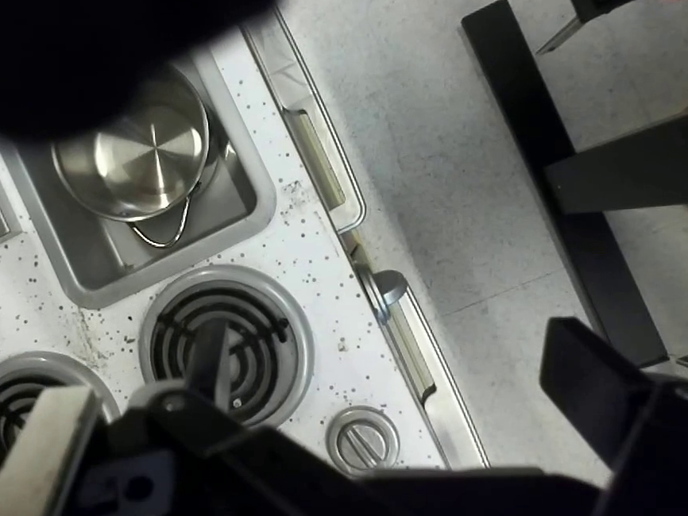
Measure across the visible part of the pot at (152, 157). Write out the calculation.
Physical size: about 11.8 cm
Edge pixels: (90, 211), (209, 127)
Size in the image = sqrt((209 - 90)^2 + (211 - 127)^2) = 146 px
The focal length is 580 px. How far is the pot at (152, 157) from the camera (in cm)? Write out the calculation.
Distance = focal length * physical size / size in the image = 580 * 11.8 / 146 = 46.9 cm
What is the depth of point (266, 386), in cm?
42.8
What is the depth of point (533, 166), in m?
0.94
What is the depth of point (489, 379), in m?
0.98
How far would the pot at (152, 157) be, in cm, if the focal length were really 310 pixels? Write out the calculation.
Distance = focal length * physical size / size in the image = 310 * 11.8 / 146 = 25.1 cm
